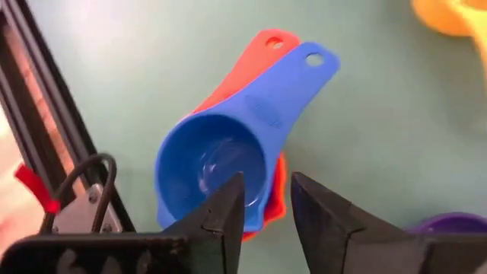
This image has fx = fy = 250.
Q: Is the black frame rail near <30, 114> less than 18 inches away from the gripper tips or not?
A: yes
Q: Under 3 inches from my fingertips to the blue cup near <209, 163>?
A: yes
